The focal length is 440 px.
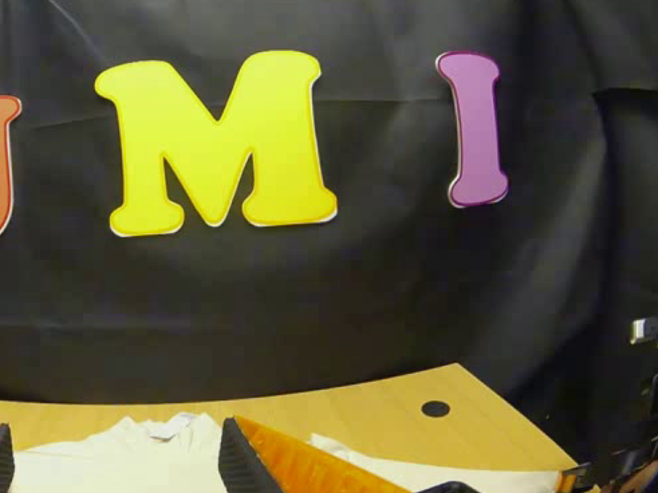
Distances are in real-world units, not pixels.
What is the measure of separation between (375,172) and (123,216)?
0.396 metres

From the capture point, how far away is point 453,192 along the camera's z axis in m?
0.718

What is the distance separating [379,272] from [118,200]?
0.431 metres

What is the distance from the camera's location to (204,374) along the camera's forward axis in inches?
25.98

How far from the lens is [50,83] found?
0.514 meters

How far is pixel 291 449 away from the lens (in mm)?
125

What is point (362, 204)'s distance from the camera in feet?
2.204

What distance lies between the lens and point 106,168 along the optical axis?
552 mm

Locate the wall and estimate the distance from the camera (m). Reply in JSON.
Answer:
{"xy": [205, 319], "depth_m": 0.638}

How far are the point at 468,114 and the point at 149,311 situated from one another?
662 mm

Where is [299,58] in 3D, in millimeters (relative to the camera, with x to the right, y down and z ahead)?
(-19, -327, 621)

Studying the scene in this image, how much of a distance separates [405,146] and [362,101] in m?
0.105

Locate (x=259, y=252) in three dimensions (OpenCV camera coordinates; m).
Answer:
(-0.104, 0.010, 0.634)

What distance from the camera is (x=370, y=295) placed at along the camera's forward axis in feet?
2.339

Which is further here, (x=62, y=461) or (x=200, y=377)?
(x=200, y=377)

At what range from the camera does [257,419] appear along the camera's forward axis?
63.8 cm
